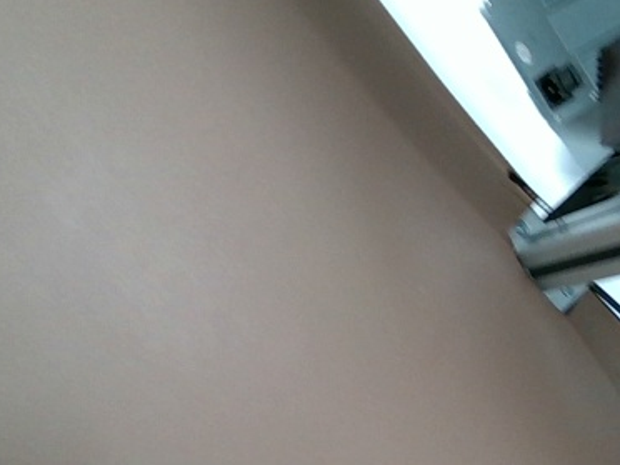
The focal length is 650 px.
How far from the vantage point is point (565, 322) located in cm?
48.5

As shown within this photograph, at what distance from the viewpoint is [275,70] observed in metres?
0.47

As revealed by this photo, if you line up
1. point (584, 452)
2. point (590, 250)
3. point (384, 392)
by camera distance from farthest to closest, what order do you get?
1. point (584, 452)
2. point (384, 392)
3. point (590, 250)

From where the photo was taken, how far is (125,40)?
442 mm

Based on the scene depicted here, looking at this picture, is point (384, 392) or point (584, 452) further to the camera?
point (584, 452)

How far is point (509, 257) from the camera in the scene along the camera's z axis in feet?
1.58

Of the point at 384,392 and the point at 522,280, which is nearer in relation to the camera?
the point at 384,392

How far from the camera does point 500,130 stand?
51.4 cm

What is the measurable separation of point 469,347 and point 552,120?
20.6 centimetres

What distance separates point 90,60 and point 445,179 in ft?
0.86

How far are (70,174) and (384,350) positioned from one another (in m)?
0.24

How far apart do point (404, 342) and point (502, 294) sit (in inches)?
3.48

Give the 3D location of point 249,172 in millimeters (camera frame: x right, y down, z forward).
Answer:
(-41, -41, 444)

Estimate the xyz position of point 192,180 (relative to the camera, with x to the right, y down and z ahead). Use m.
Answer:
(-0.077, -0.034, 0.433)

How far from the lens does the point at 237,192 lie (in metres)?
0.44

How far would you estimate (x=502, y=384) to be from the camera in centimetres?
46.1

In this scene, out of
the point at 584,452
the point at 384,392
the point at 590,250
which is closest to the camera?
the point at 590,250

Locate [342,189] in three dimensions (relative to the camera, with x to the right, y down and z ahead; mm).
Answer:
(23, -30, 459)

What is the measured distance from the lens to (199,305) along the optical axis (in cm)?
41.6

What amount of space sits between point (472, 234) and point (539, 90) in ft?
0.47

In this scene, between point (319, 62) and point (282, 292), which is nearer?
point (282, 292)

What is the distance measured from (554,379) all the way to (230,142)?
0.29m

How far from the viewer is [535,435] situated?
0.46m
